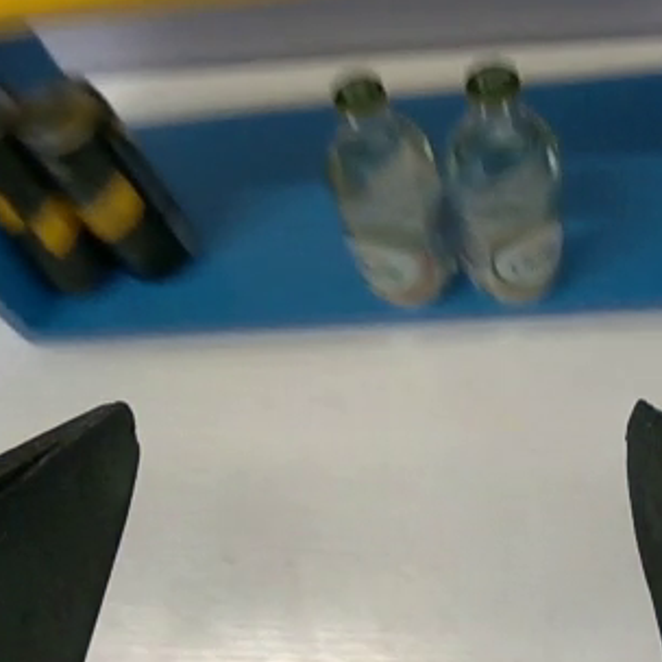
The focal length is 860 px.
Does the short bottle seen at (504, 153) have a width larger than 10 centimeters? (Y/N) N
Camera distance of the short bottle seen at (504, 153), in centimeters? The camera is 44.0 centimeters from the short bottle seen at (504, 153).
